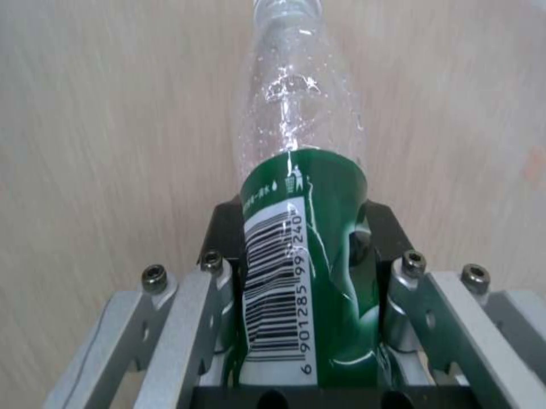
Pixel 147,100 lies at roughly 17.3 cm from the camera.
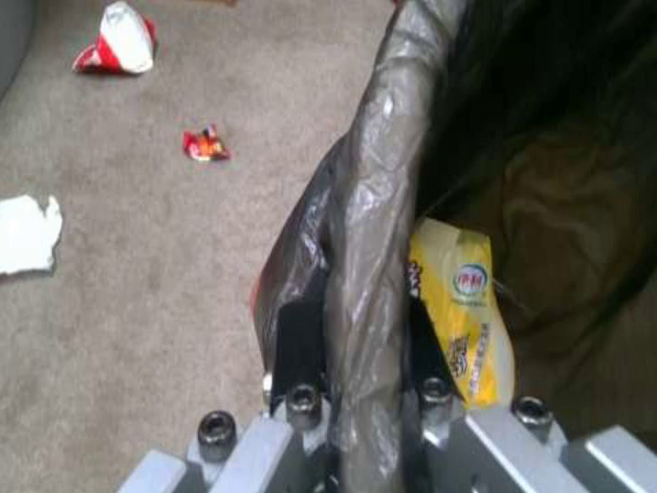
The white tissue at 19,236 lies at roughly 54.7 cm from the camera.
